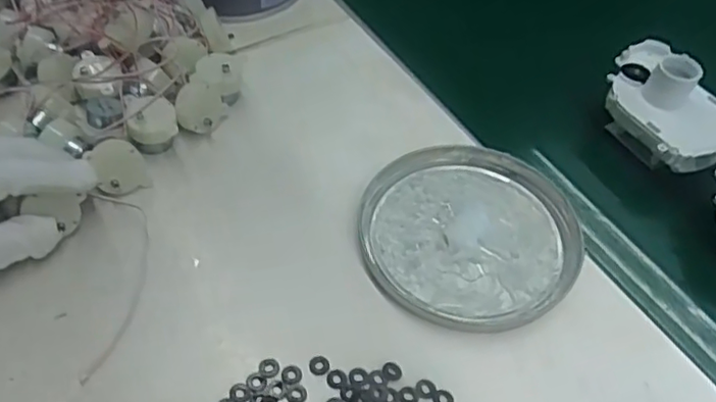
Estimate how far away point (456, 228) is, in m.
0.371
